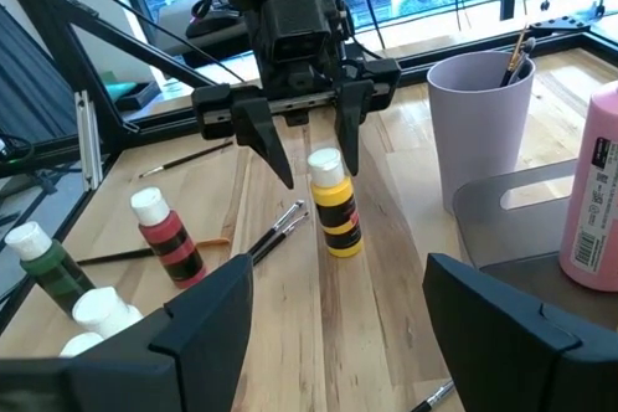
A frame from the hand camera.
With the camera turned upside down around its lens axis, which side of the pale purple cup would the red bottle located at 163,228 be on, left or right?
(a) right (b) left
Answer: (a) right
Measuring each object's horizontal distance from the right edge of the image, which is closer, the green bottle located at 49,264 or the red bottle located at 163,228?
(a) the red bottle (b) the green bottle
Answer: (a) the red bottle
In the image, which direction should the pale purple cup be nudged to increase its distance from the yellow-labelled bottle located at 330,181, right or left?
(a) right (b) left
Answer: (a) right
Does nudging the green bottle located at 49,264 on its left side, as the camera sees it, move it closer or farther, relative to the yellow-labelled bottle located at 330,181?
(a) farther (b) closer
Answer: (b) closer
